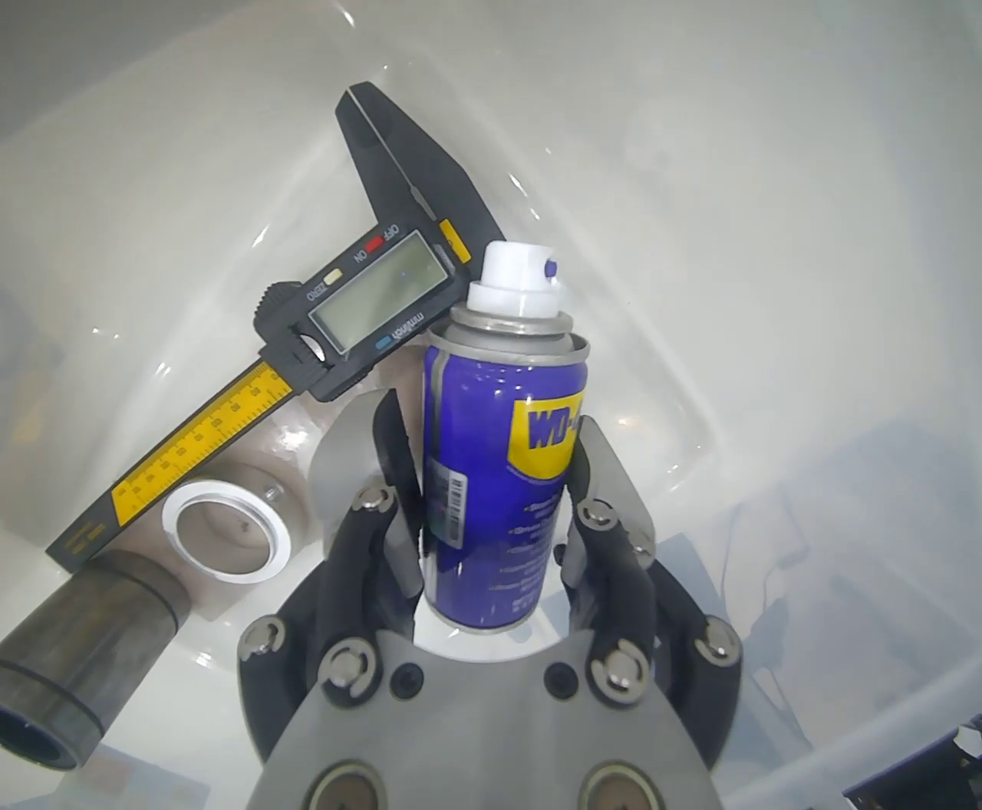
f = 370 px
how wide the can at column 499, row 476 is (centimeters)? Leave out the unit.
Answer: 4.1
Next, the distance between the can at column 499, row 476 and the caliper at column 330, row 324. Answer in centimeters. Leave out the unit.
Answer: 6.5
